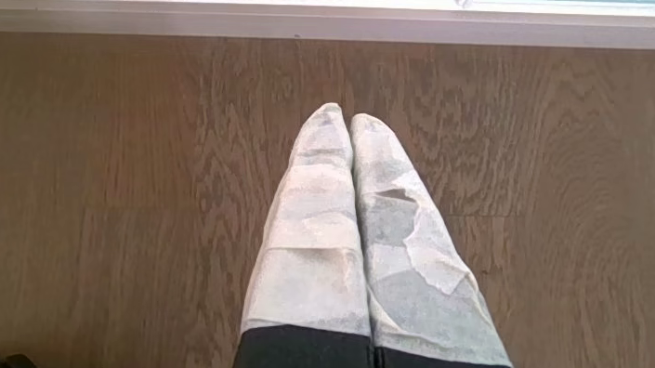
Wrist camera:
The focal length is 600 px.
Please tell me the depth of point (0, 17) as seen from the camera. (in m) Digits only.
0.73
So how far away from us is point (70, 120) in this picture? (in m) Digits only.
0.74
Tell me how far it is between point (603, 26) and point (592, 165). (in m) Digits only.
0.18
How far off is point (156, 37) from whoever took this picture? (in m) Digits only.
0.78
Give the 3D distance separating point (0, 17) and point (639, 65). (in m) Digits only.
0.84
